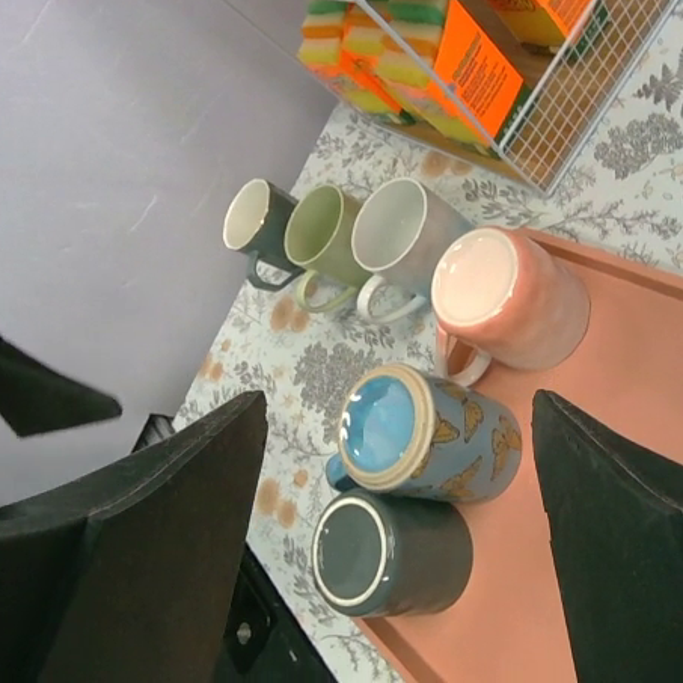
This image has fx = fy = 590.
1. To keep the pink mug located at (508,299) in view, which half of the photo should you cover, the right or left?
Left
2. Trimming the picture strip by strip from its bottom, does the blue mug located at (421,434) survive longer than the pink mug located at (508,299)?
No
